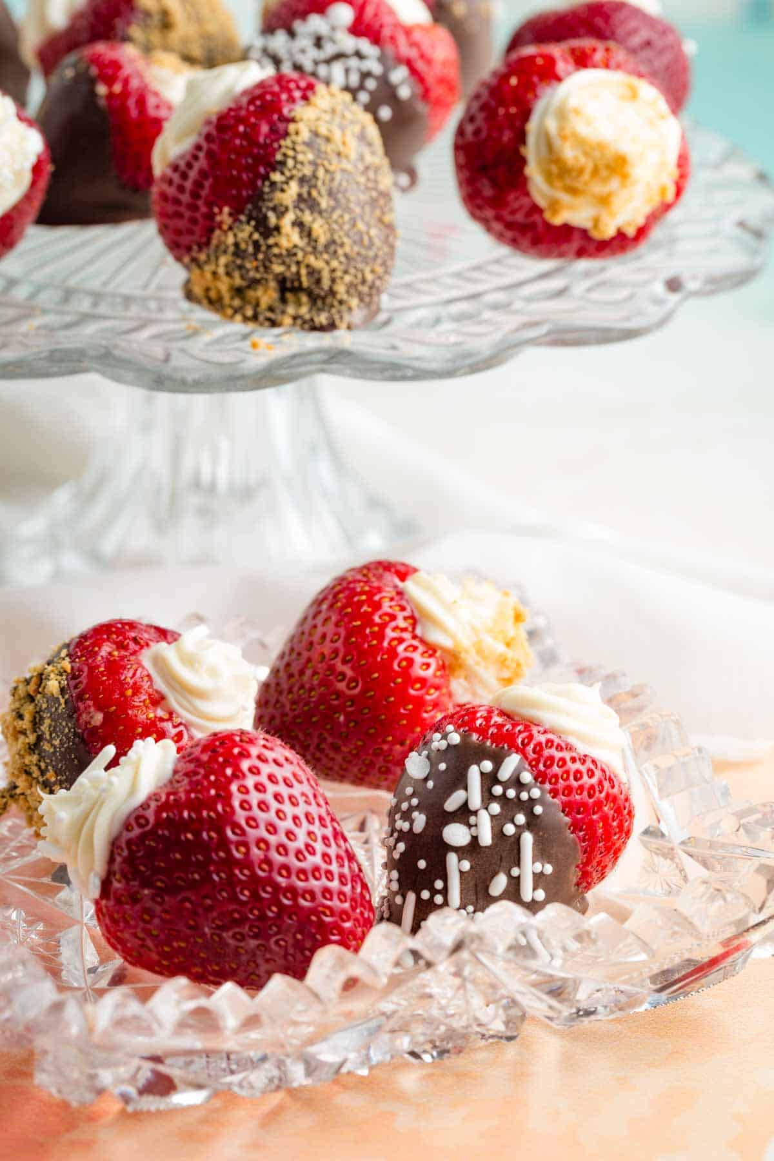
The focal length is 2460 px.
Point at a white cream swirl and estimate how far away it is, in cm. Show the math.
Position in the image: (601, 152)
Endpoints: (592, 237), (613, 69)
Span in the image = sqrt((613 - 592)^2 + (237 - 69)^2) = 169 px
Physical span: about 2.6 cm
Depth = focal length * physical span / span in the image = 2460 * 2.6 / 169 = 37.8 cm
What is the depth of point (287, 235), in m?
0.351
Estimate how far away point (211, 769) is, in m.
0.272
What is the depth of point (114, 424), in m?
0.462
